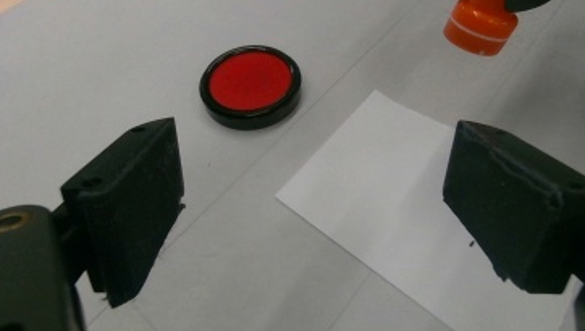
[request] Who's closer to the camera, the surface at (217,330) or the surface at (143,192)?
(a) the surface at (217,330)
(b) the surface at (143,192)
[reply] (b) the surface at (143,192)
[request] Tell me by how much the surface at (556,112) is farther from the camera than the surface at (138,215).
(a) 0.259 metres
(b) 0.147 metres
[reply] (b) 0.147 metres
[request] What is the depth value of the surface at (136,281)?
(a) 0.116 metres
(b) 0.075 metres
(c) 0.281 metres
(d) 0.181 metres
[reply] (b) 0.075 metres
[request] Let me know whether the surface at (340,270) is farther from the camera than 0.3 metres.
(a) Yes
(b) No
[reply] (b) No
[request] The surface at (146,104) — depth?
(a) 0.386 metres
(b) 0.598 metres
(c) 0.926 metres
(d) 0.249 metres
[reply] (d) 0.249 metres
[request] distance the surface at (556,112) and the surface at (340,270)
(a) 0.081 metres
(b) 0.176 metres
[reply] (b) 0.176 metres
